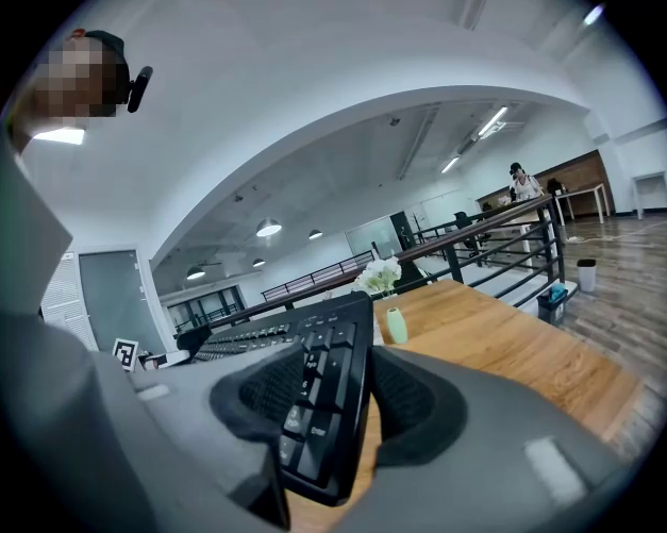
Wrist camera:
<question>The surface at column 256, row 180 or the surface at column 396, row 198, farther from camera? Reply in plain English.</question>
<answer>The surface at column 396, row 198 is further away.</answer>
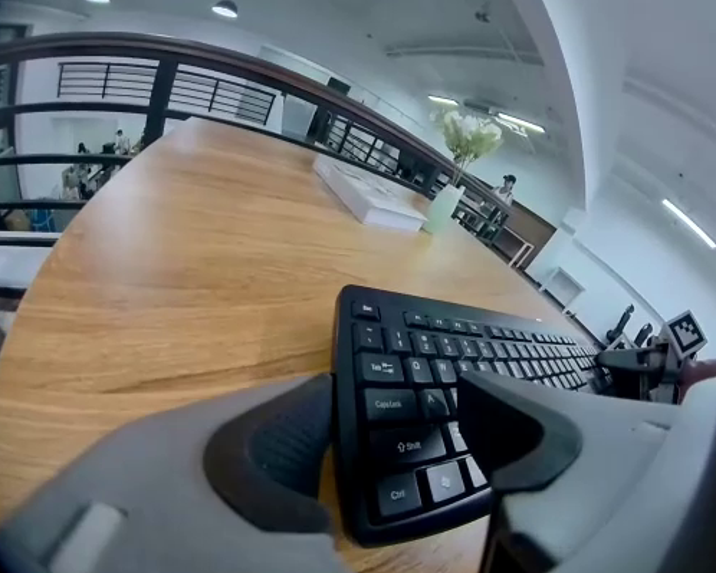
<question>The surface at column 315, row 341 or the surface at column 391, row 256, farther from camera? Reply in plain English.</question>
<answer>The surface at column 391, row 256 is further away.</answer>
